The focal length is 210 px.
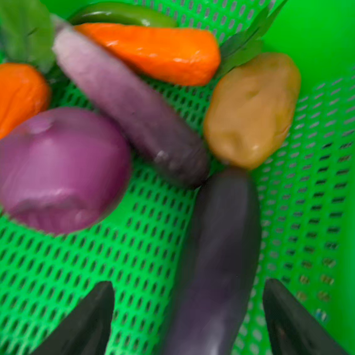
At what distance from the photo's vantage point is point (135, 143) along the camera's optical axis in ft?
0.463

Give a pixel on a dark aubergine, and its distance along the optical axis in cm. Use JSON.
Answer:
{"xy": [224, 222], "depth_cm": 12.6}

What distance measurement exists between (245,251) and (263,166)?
0.066m

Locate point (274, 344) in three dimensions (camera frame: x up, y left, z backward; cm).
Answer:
(-5.3, -3.3, -7.2)

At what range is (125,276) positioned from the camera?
15.7cm

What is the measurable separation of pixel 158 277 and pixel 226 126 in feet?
0.369

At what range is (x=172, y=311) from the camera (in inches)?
4.94

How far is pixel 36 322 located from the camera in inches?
5.80

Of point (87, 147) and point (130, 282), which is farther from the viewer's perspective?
point (130, 282)

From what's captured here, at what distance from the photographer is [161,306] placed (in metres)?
0.156

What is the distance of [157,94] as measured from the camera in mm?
146

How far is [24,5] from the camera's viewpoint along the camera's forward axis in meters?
0.134

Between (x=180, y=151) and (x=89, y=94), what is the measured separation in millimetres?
71

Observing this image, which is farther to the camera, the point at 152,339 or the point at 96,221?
the point at 152,339

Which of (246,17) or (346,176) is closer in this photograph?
(346,176)

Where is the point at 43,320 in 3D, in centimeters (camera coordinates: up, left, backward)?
(-9.1, 9.1, -14.8)

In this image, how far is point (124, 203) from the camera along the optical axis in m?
0.165

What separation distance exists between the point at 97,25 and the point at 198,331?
0.660 ft
